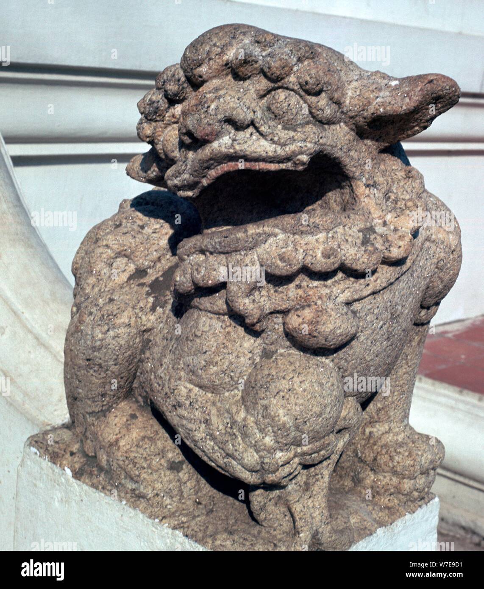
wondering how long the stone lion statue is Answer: About 0.7 m.
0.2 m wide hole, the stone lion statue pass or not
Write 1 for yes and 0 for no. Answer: 0
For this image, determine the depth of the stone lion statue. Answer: About 1.6 m.
